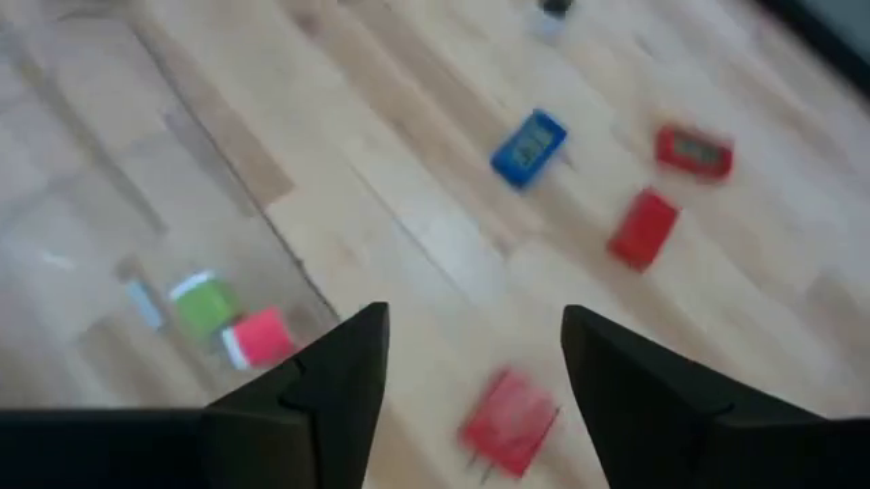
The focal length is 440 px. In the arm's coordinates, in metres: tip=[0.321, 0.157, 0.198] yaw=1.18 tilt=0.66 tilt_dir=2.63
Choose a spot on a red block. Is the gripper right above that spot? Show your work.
Red block: pixel (510, 416)
Where the gripper would land: (420, 359)
Error right in the picture ≈ 0.058 m
Error up in the picture ≈ -0.037 m
Picture right, in the arm's axes = (cos(yaw), sin(yaw)) = (cos(1.18), sin(1.18)) = (0.381, 0.925)
Picture up, in the arm's axes = (-sin(yaw), cos(yaw)) = (-0.925, 0.381)
Move = error right × picture right + error up × picture up = 0.058 × (0.381, 0.925) + (-0.037) × (-0.925, 0.381) = (0.056, 0.040) m
Target = tip + move = (0.321, 0.157) + (0.056, 0.040) = (0.377, 0.197) m
Length of the move = √(0.056² + 0.040²) = 0.069 m
Lined up (within 0.02 m)? 0.069 ≥ 0.02, so no
